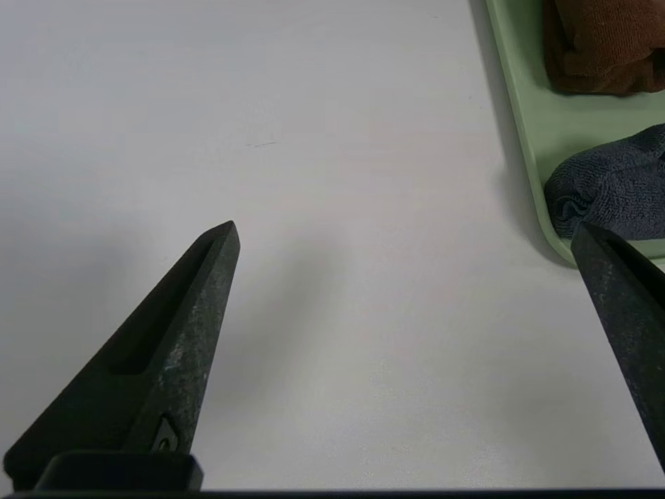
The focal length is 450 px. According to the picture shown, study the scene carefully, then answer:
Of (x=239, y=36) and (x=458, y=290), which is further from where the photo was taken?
(x=239, y=36)

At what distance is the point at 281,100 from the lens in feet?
0.855

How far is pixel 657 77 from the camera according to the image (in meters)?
0.256

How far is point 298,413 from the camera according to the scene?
0.723 feet

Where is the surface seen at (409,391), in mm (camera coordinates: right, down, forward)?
(40, 73, 226)

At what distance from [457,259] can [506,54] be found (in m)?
0.134

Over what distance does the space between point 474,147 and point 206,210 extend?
0.519 feet

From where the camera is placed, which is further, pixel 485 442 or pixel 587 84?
pixel 587 84

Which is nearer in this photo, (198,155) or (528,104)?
(198,155)

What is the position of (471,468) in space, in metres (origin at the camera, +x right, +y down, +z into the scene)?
(0.070, 0.110, 0.219)

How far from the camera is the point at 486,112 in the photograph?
27.0cm

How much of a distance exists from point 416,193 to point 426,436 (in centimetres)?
13.0

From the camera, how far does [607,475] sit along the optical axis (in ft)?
0.732

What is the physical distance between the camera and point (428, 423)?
223 millimetres

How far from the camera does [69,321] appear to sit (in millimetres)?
223

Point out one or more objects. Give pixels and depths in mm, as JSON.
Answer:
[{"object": "grey cloth", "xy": [663, 181], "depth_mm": 211}, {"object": "towel", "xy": [618, 44], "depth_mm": 232}]

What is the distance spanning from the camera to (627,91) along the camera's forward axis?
271 mm

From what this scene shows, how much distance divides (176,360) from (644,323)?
8.8 centimetres
